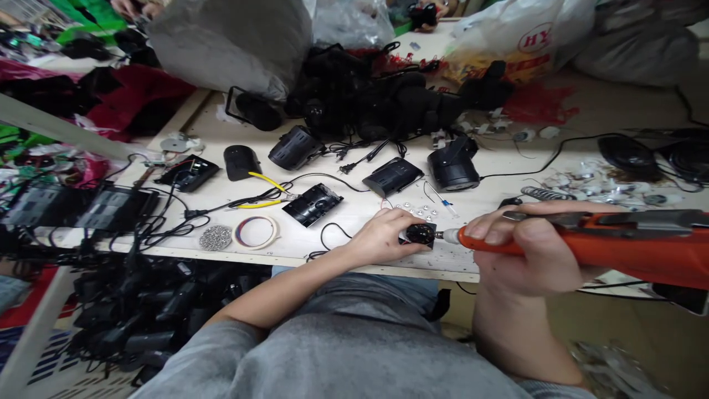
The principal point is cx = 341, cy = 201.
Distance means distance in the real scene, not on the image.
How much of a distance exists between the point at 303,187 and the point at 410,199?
0.800ft

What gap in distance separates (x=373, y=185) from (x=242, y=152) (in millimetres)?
328

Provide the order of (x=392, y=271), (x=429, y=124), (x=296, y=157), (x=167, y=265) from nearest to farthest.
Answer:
(x=392, y=271)
(x=296, y=157)
(x=429, y=124)
(x=167, y=265)

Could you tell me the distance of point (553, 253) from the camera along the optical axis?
4.22 inches

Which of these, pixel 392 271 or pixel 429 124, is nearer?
pixel 392 271

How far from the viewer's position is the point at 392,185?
0.36 metres

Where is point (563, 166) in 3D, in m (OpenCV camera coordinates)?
(0.510, -0.106, 0.396)

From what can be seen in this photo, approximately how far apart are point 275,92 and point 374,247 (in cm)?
53.9

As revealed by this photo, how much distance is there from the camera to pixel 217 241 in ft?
1.17

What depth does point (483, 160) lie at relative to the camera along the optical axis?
41.5cm

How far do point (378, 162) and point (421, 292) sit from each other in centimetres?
42.4

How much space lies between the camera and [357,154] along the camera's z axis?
0.44m

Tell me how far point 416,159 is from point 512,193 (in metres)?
0.23

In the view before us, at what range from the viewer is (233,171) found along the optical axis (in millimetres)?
384

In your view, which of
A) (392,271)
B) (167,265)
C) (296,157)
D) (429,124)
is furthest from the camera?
(167,265)

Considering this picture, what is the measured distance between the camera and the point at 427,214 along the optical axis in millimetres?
366

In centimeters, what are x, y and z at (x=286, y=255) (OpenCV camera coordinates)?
(-11.2, 14.5, 34.7)

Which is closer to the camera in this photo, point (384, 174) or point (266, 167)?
point (384, 174)

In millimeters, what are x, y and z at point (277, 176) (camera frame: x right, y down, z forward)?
(-156, -78, 417)

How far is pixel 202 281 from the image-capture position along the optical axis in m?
0.63

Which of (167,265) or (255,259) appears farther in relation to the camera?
(167,265)

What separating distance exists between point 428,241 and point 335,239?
0.566 feet

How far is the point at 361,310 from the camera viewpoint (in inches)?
10.06
